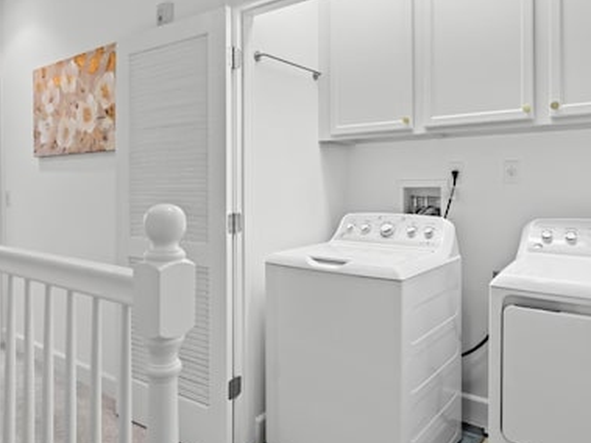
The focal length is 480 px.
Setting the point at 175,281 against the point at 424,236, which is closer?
the point at 175,281

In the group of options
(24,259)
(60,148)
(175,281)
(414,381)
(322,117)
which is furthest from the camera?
(60,148)

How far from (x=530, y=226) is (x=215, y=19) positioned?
5.35ft

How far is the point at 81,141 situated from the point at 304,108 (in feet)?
4.70

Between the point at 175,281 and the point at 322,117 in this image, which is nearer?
the point at 175,281

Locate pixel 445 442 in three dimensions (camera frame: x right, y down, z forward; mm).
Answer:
(640, 936, 2121)

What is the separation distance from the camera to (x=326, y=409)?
194 cm

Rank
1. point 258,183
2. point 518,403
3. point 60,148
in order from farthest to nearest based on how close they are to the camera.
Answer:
1. point 60,148
2. point 258,183
3. point 518,403

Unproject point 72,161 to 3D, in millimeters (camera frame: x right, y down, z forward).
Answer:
(-1428, -390, 3029)

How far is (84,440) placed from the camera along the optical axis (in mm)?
2346

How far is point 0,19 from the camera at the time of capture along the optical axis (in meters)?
3.49

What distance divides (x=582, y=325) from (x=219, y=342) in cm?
137

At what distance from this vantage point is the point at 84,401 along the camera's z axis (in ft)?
8.67

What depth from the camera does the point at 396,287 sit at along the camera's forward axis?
5.67 ft

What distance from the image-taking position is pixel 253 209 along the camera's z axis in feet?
7.03

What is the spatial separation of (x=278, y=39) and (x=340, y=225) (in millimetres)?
1010

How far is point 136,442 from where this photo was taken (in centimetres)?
236

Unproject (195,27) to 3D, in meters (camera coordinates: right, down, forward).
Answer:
(-0.44, -0.86, 2.06)

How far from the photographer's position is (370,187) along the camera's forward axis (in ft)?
8.85

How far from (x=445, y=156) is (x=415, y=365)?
3.64ft

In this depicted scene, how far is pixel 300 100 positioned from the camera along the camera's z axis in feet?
7.93

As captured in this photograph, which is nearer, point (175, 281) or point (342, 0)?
point (175, 281)

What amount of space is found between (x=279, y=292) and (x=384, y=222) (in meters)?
0.71
